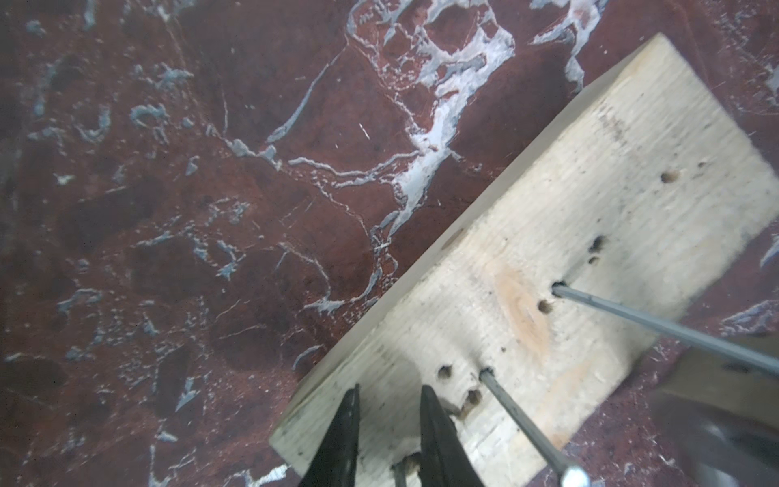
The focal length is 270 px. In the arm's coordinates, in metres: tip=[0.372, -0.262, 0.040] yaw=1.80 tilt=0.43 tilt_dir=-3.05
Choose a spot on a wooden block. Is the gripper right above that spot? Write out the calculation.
Wooden block: pixel (548, 252)
Spot straight below the gripper: (388, 391)
Offset right in the picture ≈ 0.060 m
Offset up in the picture ≈ 0.047 m
Picture right, in the arm's axes = (cos(yaw), sin(yaw)) = (cos(1.80), sin(1.80)) = (-0.227, 0.974)
Picture up, in the arm's axes = (-sin(yaw), cos(yaw)) = (-0.974, -0.227)
Move = offset right × picture right + offset up × picture up = 0.060 × (-0.227, 0.974) + 0.047 × (-0.974, -0.227) = (-0.059, 0.048) m
New position = tip + move = (0.372, -0.262) + (-0.059, 0.048) = (0.313, -0.214) m
Length of the move = √((-0.059)² + 0.048²) = 0.076 m
Lined up (within 0.02 m)? 0.076 ≥ 0.02, so no
